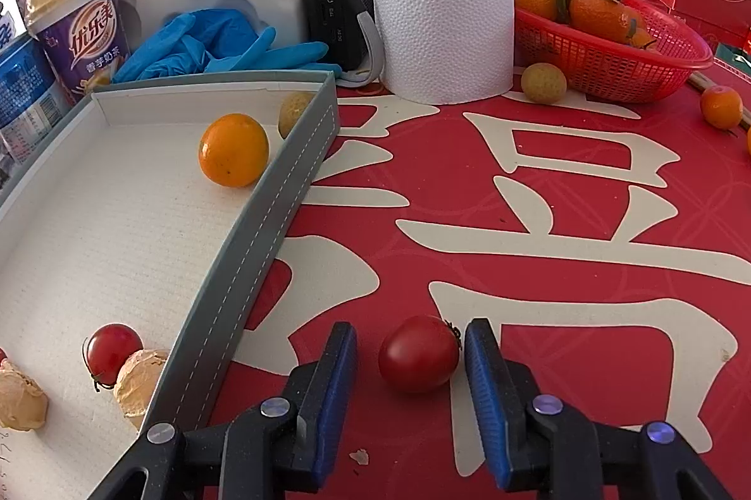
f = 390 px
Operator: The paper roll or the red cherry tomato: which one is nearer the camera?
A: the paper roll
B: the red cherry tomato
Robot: B
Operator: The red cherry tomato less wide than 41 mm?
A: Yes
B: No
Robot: A
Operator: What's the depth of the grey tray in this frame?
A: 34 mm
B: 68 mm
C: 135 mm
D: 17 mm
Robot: C
